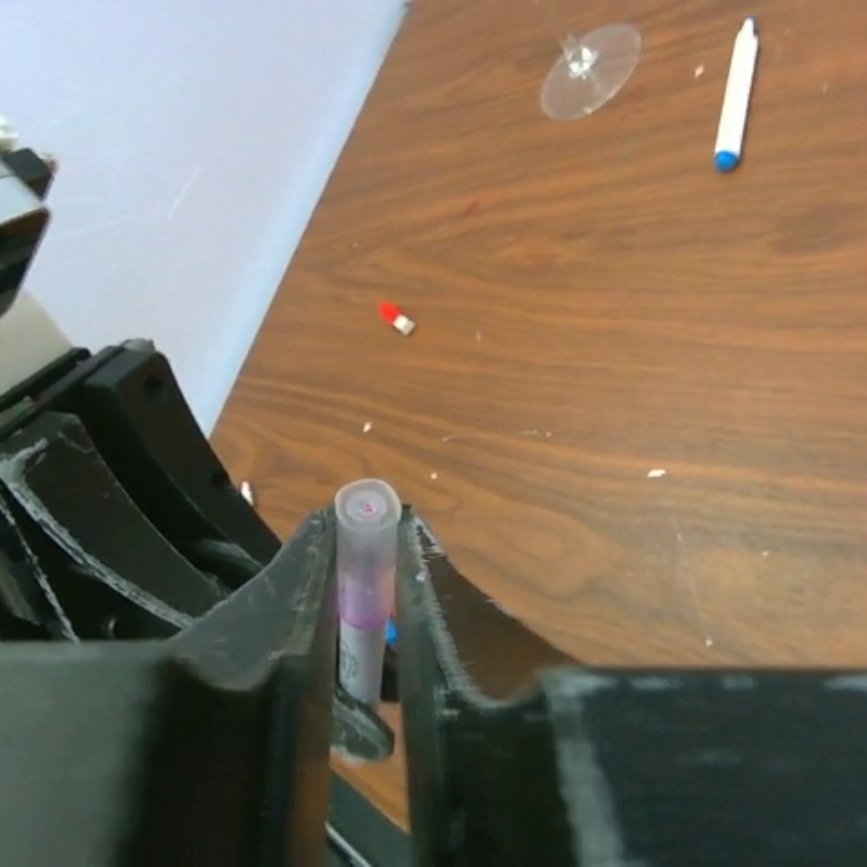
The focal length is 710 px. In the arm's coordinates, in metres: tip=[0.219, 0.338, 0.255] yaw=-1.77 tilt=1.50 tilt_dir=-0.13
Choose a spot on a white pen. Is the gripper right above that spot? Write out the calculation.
White pen: pixel (732, 121)
Where the gripper would land: (759, 721)
Gap right in the picture ≈ 0.085 m, ignoring height (the point only appears left of the landing spot because of the viewpoint)
Gap up in the picture ≈ 0.314 m
Picture right, in the arm's axes = (cos(yaw), sin(yaw)) = (cos(-1.77), sin(-1.77)) = (-0.198, -0.980)
Picture up, in the arm's axes = (-sin(yaw), cos(yaw)) = (0.980, -0.198)
Move = gap right · picture right + gap up · picture up = 0.085 · (-0.198, -0.980) + 0.314 · (0.980, -0.198) = (0.291, -0.145) m
Target = tip + move = (0.219, 0.338) + (0.291, -0.145) = (0.510, 0.193) m
Length of the move = √(0.291² + (-0.145)²) = 0.325 m
Lined up (within 0.02 m)? 0.325 ≥ 0.02, so no
